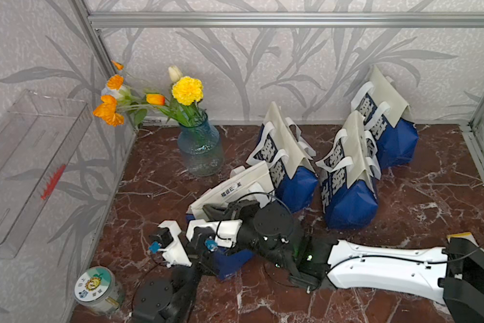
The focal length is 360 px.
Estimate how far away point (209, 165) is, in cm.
110.2
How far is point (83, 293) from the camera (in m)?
0.78
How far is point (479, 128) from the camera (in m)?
1.25
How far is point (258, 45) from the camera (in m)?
1.05
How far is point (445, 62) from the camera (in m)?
1.10
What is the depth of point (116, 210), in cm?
101.4
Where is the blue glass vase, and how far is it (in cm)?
(200, 150), 101.0 cm
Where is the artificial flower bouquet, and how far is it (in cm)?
(117, 99), 93.2 cm
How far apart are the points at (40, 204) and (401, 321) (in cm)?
79.4
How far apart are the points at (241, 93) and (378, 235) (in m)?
0.62
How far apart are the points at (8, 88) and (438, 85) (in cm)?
115.1
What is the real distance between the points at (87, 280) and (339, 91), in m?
0.88
